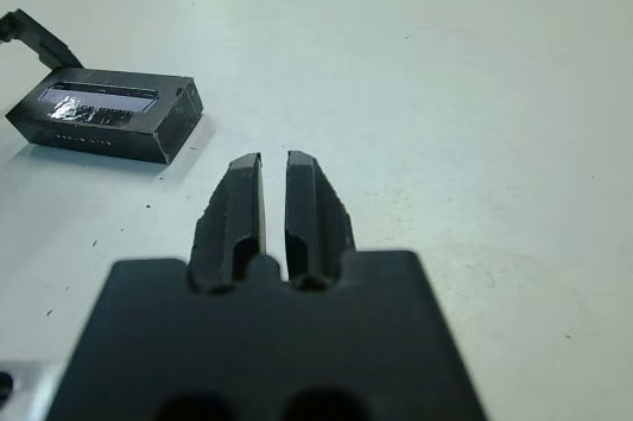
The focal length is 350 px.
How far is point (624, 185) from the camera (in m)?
0.154
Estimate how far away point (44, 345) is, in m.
0.144
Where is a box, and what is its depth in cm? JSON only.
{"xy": [114, 114], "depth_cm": 21.2}
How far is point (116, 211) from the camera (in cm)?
19.0
